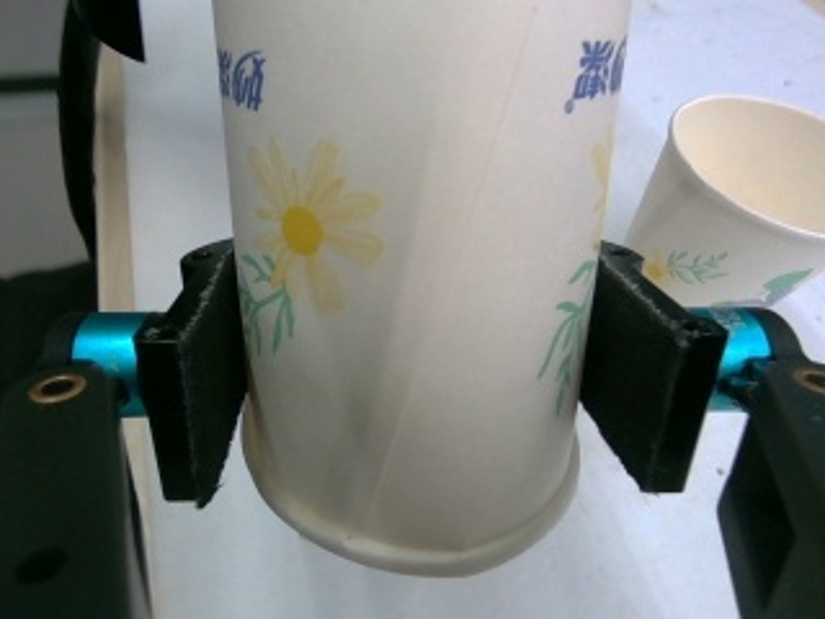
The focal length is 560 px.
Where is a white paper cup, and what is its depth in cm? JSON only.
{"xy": [408, 259], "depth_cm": 7.3}
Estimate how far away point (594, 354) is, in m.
0.095
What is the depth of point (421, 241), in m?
0.072
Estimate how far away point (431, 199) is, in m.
0.070
